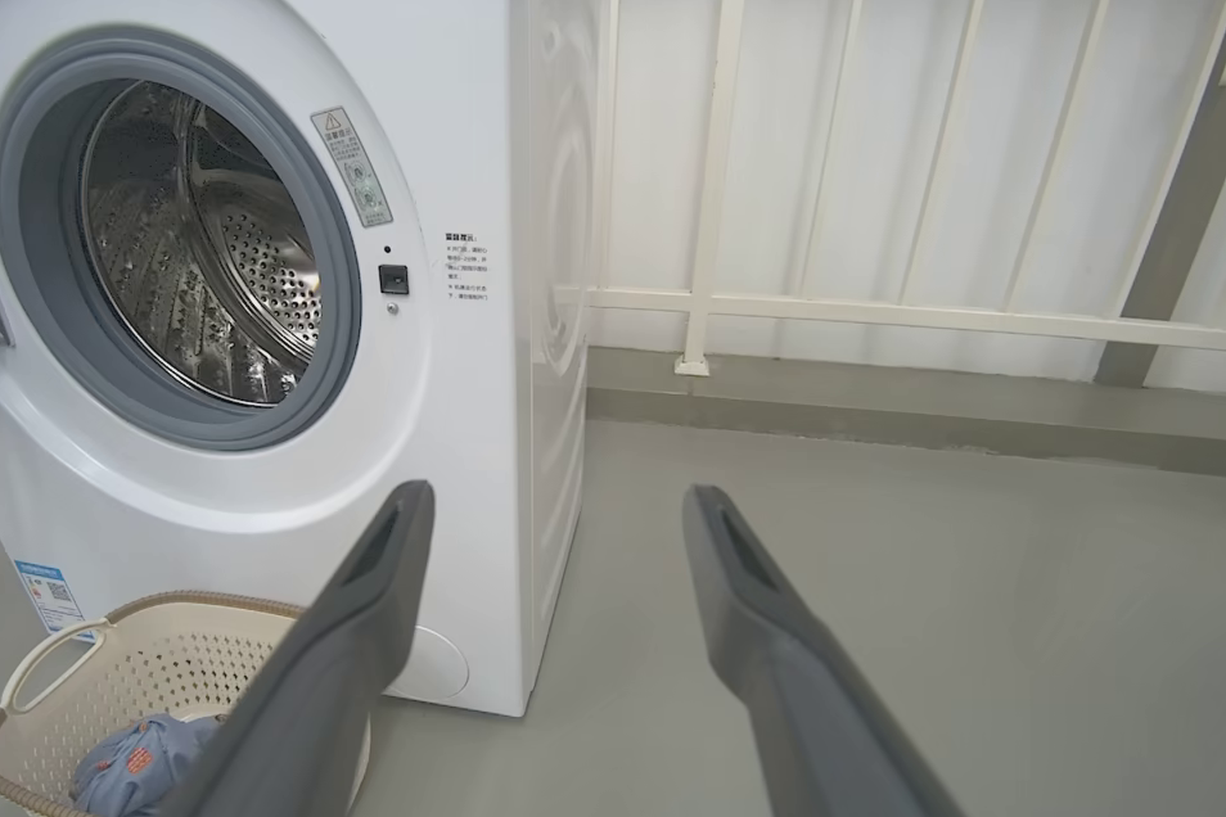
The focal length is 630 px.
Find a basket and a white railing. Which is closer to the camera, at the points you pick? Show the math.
Basket: at (142, 668), depth: about 60.2 cm
White railing: at (940, 307), depth: about 117.3 cm
Depths: 60.2 < 117.3
Closer: basket
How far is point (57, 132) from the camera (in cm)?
48.8
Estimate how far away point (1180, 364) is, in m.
1.216
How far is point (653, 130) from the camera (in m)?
1.134
